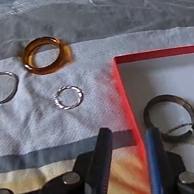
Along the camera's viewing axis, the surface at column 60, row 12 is 46.3 cm out.
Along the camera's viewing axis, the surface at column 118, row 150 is 28.1 cm out.
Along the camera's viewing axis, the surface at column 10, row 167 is 26.7 cm out.
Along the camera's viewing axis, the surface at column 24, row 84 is 34.6 cm out.
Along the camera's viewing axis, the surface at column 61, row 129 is 30.0 cm out.
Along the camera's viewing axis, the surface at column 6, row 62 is 37.5 cm out.
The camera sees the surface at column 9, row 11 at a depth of 47.7 cm.
